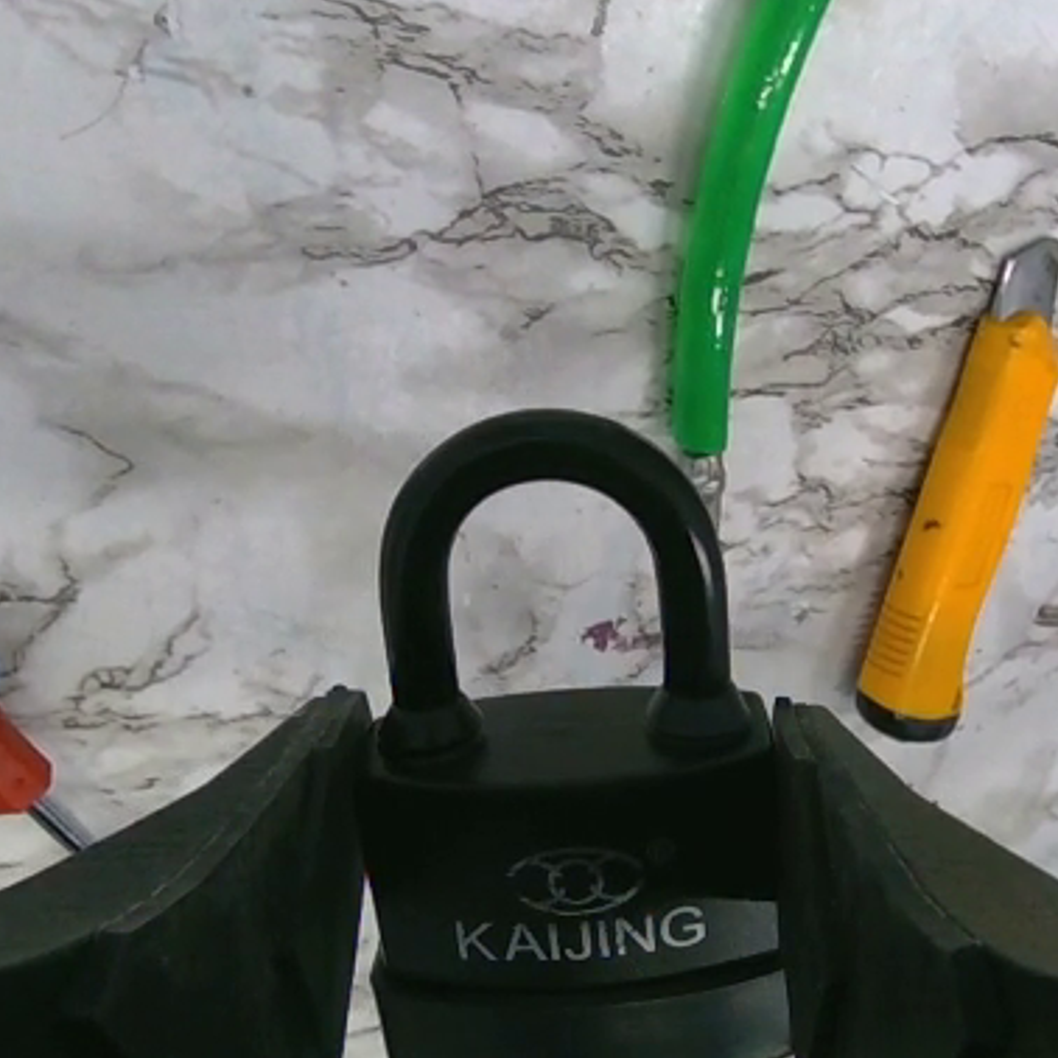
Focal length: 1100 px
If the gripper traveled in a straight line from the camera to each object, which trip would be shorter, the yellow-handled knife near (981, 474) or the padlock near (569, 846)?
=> the padlock
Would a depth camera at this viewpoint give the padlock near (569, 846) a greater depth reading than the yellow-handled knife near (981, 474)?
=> no
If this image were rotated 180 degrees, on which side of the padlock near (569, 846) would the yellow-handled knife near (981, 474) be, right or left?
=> left
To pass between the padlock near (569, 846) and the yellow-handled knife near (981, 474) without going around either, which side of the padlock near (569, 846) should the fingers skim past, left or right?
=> right
